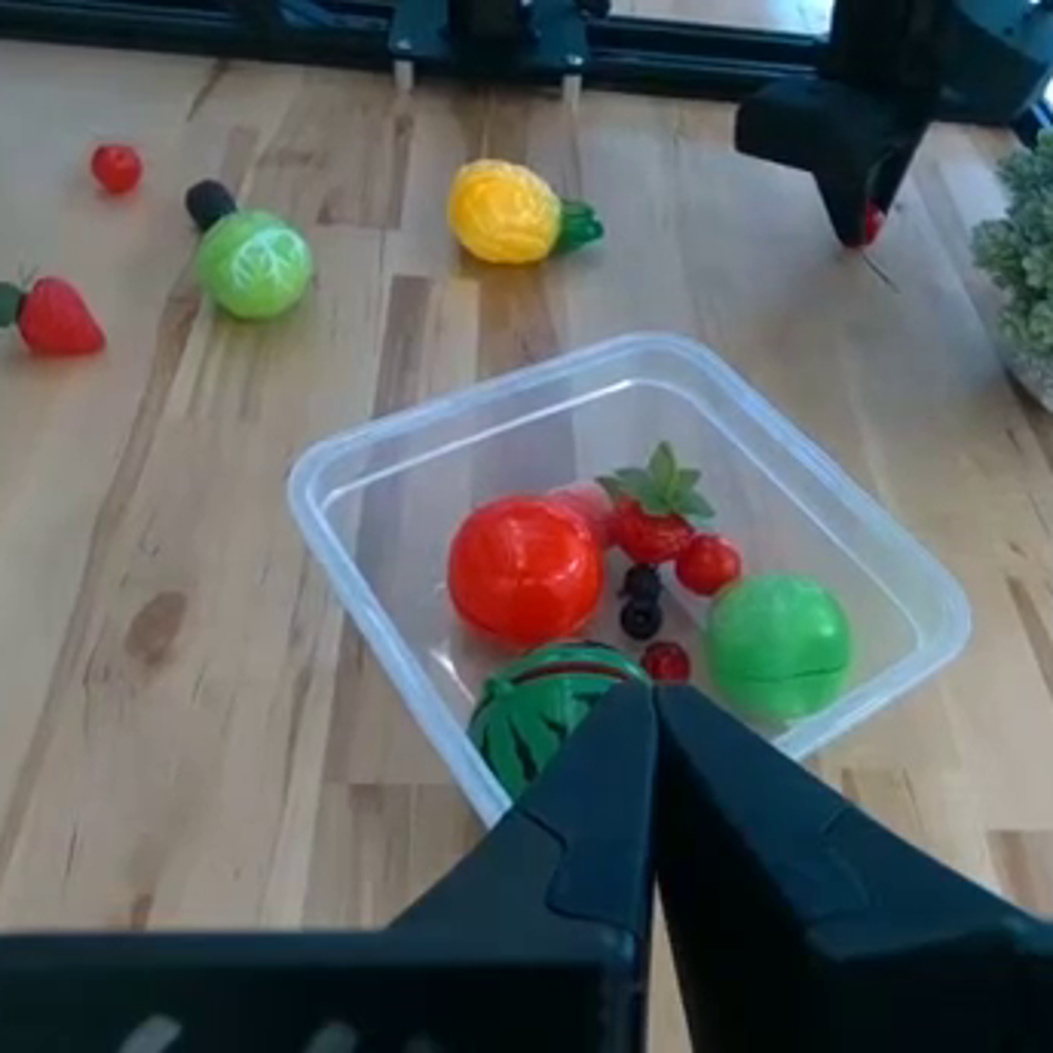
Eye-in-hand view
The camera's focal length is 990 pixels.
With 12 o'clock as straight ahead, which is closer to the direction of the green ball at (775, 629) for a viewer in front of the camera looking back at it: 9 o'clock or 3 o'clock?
9 o'clock
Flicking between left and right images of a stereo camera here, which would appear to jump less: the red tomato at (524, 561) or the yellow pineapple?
the yellow pineapple
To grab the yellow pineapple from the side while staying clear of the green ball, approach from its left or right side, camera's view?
left
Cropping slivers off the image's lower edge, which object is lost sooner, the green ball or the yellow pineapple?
the green ball
